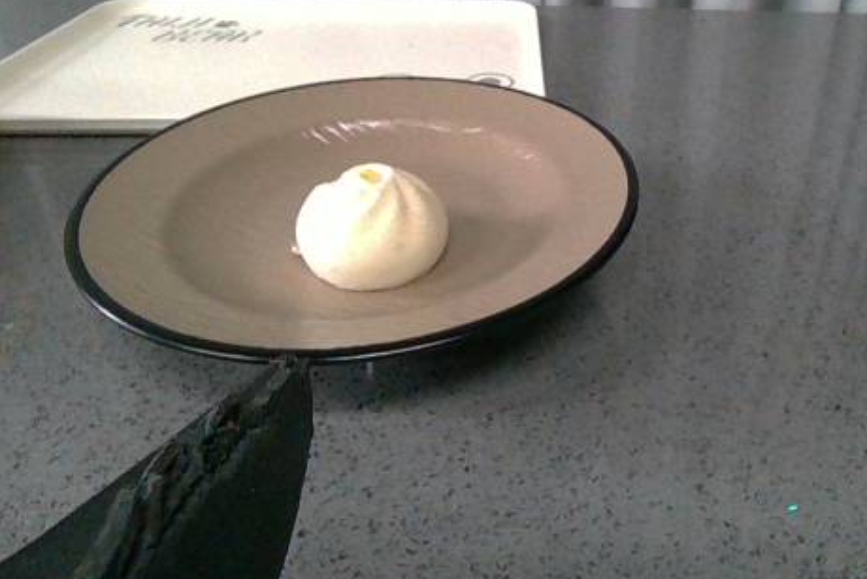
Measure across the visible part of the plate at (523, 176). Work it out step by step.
True size: about 21.0 cm
Edges: (64, 246), (637, 194)
Apparent size = sqrt((637 - 64)^2 + (246 - 194)^2) = 575 px
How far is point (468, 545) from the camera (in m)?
0.218
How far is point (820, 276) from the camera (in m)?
0.340
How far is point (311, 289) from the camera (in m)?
0.288
